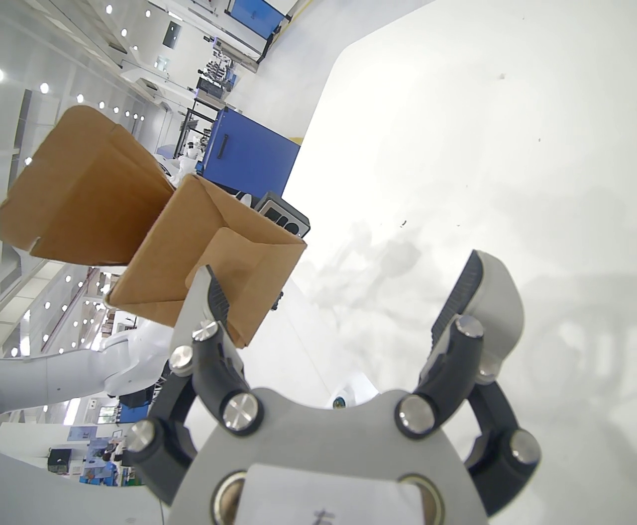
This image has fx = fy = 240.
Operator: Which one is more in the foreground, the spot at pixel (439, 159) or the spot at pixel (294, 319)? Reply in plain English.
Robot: Looks like the spot at pixel (439, 159).
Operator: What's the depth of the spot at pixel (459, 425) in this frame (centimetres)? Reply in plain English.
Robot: It's roughly 22.2 cm from the lens.
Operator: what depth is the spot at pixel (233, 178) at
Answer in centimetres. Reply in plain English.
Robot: It's roughly 142.4 cm from the lens.
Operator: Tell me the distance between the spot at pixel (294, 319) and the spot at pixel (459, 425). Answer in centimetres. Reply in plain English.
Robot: Around 155.5 cm.
